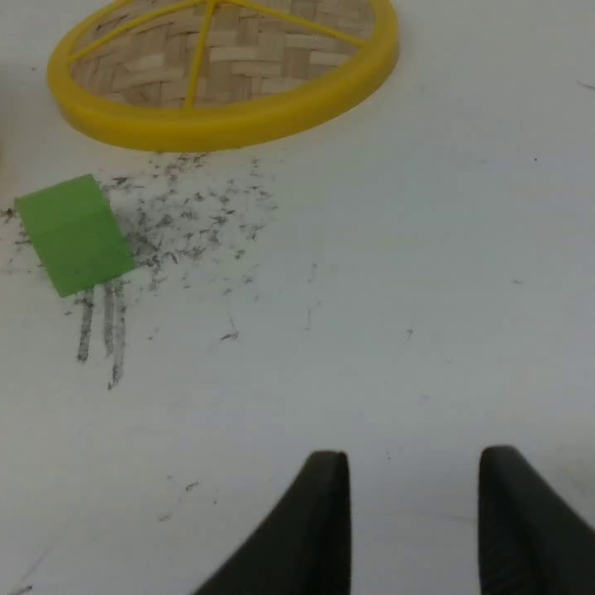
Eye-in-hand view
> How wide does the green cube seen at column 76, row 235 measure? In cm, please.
3.5 cm.
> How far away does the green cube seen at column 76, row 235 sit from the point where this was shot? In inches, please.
12.4 in.
